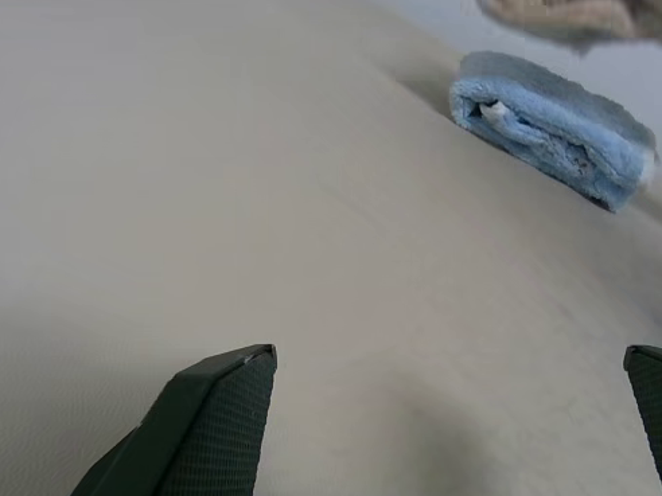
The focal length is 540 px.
Q1. Ignore everything else; how wide is the light-blue towel, in millimeters? Roughly is fine. Just the number.
A1. 68

Q2. I'd like the distance from the camera to the light-blue towel. (Unit: millimeters) Roughly is fine. Just the number.
A2. 371

